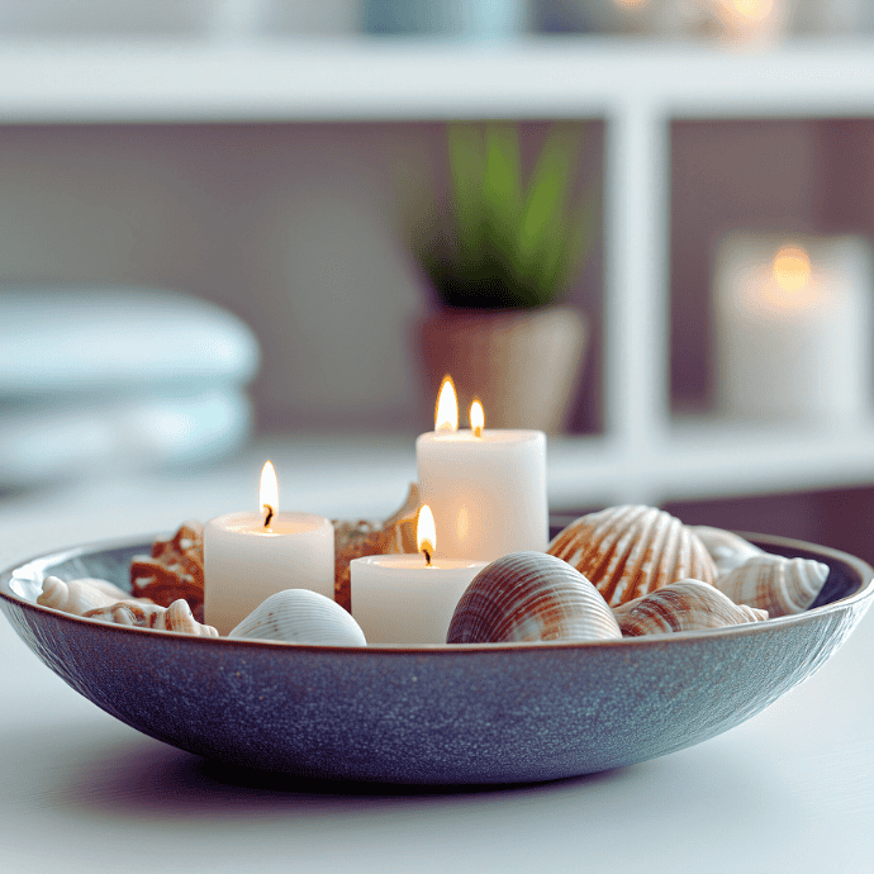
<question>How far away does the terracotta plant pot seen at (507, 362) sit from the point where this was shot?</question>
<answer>1.22 m</answer>
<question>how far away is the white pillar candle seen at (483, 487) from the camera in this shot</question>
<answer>0.69 m</answer>
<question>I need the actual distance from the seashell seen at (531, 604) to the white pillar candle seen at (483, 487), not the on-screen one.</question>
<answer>0.09 m</answer>
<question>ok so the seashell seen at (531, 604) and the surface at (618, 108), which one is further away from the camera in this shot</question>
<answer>The surface at (618, 108)</answer>
